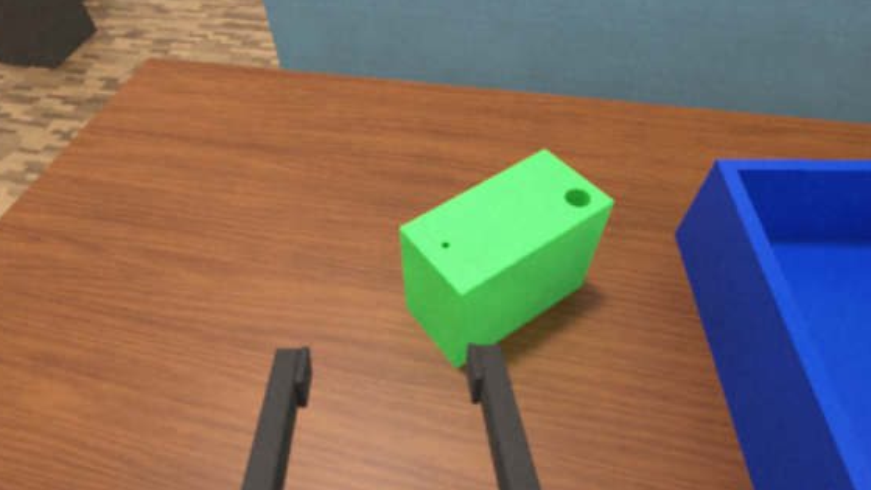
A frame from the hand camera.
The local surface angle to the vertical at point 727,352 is 0°.
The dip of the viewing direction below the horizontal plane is 50°.
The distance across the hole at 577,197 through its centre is 1.3cm.
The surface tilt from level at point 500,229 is 0°.
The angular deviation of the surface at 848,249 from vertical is 90°.
